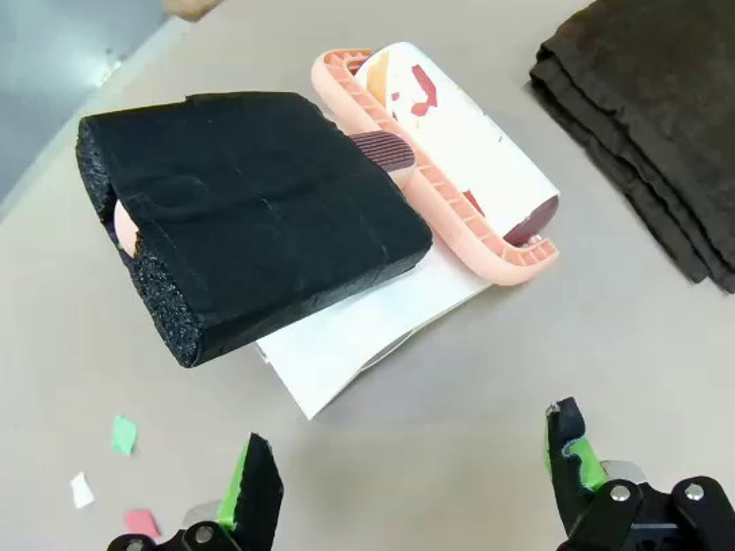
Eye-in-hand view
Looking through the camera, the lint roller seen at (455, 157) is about 19 cm away.
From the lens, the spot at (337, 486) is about 23 cm away.
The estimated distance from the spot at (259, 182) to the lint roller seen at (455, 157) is 9 cm.
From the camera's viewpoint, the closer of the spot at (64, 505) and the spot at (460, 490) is the spot at (460, 490).
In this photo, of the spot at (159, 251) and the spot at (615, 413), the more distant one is the spot at (615, 413).
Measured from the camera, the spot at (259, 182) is 13 cm away.
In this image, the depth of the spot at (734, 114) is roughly 22 cm.
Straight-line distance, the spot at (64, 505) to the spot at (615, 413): 34 cm.
